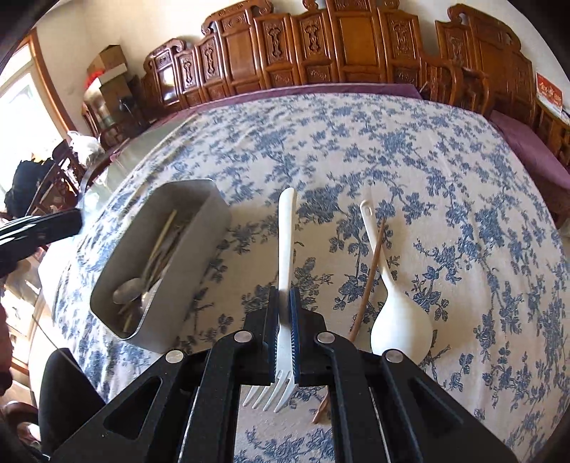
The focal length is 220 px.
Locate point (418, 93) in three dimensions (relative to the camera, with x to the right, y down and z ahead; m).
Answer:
(0.624, -0.679, 0.702)

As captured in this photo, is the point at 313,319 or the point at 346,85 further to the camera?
the point at 346,85

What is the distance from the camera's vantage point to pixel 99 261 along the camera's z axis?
0.305 m

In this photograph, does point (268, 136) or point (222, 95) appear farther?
point (222, 95)

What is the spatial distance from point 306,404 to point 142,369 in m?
0.180

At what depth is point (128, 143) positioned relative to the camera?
120.2cm

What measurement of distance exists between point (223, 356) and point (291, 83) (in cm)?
136.0

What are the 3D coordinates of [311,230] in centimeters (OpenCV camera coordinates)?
(3.1, -1.0, 24.0)

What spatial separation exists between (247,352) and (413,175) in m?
0.302

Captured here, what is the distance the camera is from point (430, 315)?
0.155 metres

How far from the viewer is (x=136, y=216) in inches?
9.91

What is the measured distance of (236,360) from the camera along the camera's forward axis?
67 mm

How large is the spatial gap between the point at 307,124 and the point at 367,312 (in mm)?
383

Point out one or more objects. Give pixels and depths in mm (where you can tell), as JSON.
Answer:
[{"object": "white fork", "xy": [286, 249], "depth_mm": 139}, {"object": "grey bin", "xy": [200, 199]}]

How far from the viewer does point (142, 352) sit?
189 millimetres

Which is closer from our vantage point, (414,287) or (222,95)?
(414,287)

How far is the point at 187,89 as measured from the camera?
1244mm

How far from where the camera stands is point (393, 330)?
0.460 feet
